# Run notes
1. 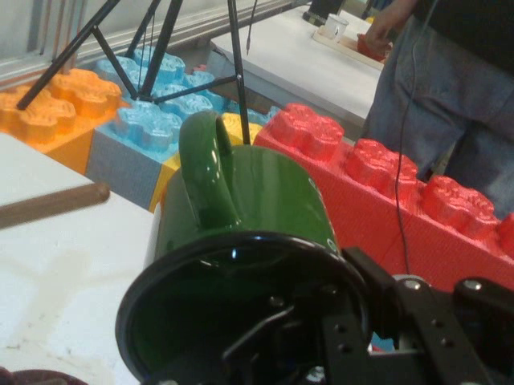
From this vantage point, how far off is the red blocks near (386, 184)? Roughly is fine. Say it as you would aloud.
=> eighty-five centimetres
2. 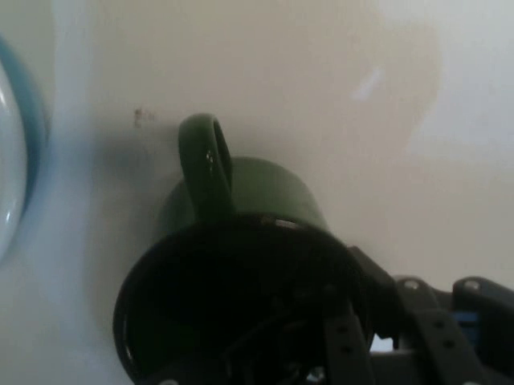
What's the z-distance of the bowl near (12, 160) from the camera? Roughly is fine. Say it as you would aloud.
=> twenty centimetres
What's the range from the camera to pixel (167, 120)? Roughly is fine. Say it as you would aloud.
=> twenty-three centimetres
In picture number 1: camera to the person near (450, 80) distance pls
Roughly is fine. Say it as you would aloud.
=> one hundred seven centimetres
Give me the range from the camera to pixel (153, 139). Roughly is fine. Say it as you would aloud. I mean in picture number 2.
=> twenty-three centimetres
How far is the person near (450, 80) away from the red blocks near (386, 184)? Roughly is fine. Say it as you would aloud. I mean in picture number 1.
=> thirty-seven centimetres
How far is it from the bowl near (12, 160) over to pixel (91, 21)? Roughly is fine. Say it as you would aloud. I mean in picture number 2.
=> seven centimetres
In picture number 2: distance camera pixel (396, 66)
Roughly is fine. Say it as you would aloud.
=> twenty-two centimetres
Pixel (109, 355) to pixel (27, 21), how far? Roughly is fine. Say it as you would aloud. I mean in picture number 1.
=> seventy-six centimetres
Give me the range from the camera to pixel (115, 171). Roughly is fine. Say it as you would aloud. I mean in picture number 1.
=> ninety-eight centimetres
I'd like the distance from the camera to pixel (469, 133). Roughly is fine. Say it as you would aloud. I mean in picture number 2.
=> twenty-three centimetres
